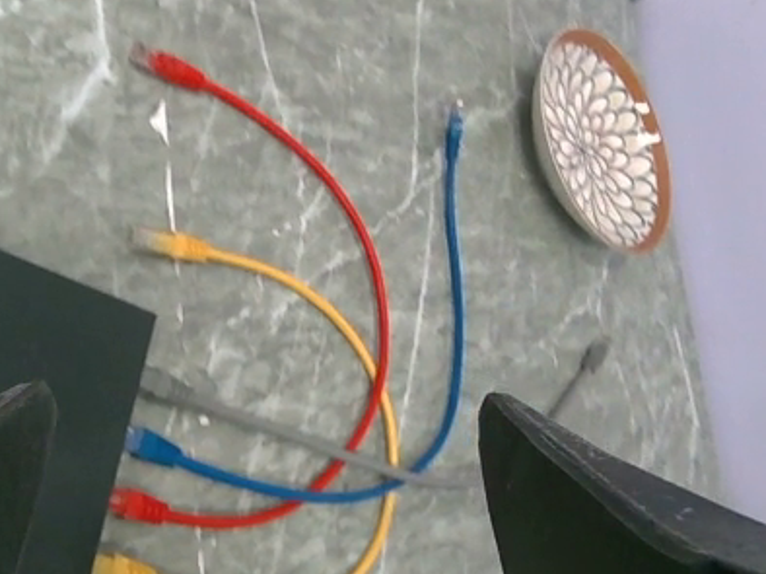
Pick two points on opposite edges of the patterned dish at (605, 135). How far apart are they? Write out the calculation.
True size: about 20.0 cm
Edges: (552, 40), (647, 249)
Apparent size = sqrt((647 - 552)^2 + (249 - 40)^2) = 230 px
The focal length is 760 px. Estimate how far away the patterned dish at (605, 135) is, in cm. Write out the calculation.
Distance = focal length * true size / apparent size = 760 * 20.0 / 230 = 66.1 cm
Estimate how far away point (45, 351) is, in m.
0.323
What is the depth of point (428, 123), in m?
0.560
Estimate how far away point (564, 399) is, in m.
0.601
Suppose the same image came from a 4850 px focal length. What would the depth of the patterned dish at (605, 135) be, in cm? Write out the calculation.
Distance = focal length * true size / apparent size = 4850 * 20.0 / 230 = 421.7 cm
